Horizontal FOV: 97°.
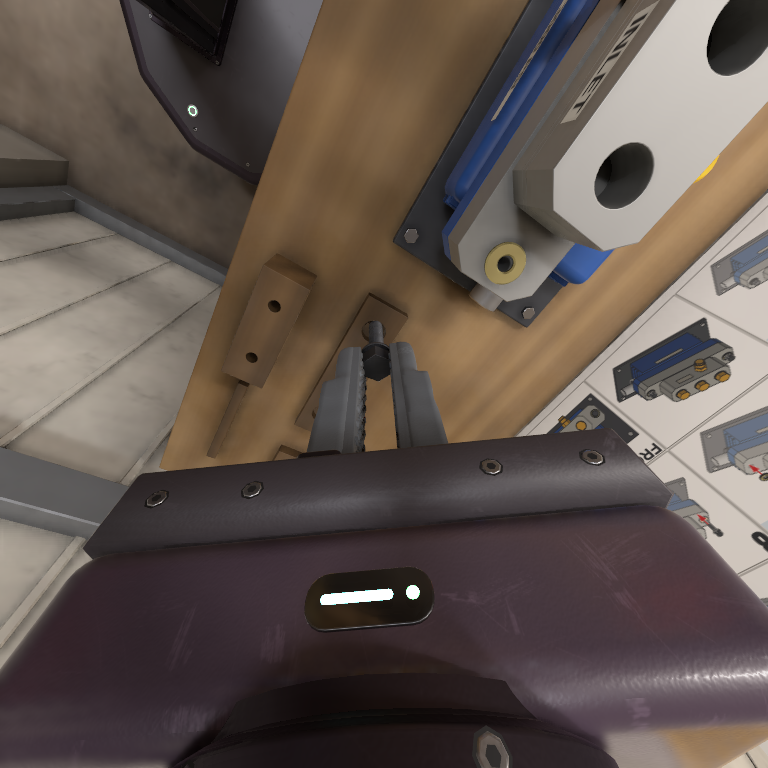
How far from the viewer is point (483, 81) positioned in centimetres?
21.7

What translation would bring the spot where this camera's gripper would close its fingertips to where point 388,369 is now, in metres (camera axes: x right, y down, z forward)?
(0.005, 0.003, -0.007)

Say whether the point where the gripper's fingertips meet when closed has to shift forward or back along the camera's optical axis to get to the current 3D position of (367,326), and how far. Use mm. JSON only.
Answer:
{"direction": "forward", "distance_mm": 147}

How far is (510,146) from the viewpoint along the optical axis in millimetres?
172

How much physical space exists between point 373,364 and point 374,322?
0.156ft

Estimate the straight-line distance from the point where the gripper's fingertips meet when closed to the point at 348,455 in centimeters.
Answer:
9.0

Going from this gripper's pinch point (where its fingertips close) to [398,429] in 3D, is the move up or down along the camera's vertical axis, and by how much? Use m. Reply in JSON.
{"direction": "down", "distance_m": 0.024}

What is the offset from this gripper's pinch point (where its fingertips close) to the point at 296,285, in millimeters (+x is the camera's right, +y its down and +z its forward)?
(-61, -62, 83)

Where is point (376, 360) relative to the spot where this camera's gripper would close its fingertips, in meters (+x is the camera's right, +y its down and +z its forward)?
(0.000, -0.001, -0.009)

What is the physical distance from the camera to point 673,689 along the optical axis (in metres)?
0.04

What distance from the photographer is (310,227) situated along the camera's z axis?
0.27 meters

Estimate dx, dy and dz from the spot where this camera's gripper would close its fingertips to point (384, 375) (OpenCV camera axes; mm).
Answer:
(4, 6, -5)

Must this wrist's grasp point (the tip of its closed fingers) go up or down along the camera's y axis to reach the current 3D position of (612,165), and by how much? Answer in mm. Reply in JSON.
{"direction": "up", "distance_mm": 84}

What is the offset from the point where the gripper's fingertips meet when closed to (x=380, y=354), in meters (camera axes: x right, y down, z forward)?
(0.002, -0.003, -0.009)

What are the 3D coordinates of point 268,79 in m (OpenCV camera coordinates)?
(-0.233, -0.615, 0.683)

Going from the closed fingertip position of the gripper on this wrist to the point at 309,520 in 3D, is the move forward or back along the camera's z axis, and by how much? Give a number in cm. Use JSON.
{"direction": "back", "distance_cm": 10.0}

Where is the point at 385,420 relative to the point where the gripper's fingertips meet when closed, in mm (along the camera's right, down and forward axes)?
(5, 50, 205)

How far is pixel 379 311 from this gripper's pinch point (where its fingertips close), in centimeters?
13.9
